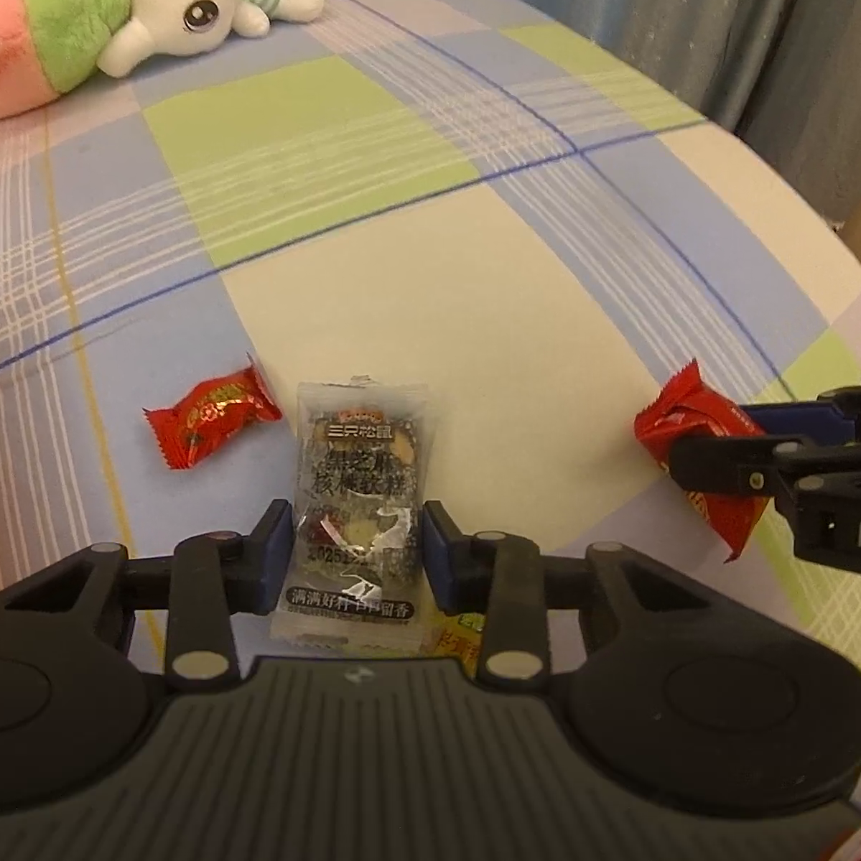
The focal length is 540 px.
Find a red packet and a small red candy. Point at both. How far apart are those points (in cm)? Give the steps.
Red packet: at (685, 408), depth ≈ 16.2 cm
Small red candy: at (218, 408), depth ≈ 18.3 cm
Offset across the image ≈ 16.3 cm
Depth offset = 18.3 − 16.2 = 2.1 cm
Total distance = √(offset across the image² + depth offset²) = √(16.3² + 2.1²) = 16.4 cm
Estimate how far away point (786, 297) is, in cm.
23.2
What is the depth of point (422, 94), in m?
0.32
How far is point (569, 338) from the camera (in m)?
0.22
